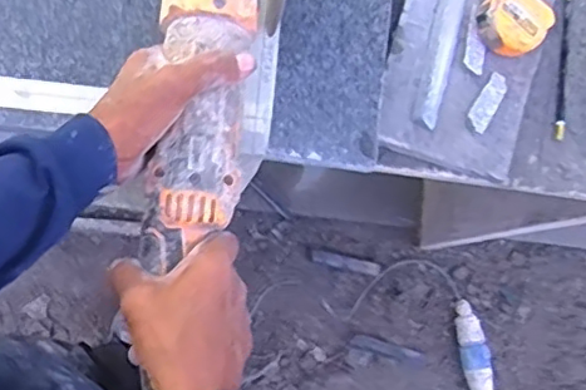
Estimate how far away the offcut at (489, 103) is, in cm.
60.4
